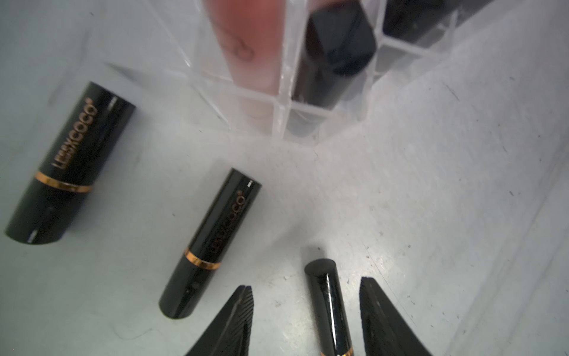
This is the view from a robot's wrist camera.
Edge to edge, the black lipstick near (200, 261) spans 18 millimetres.
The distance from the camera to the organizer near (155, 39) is 112 millimetres.
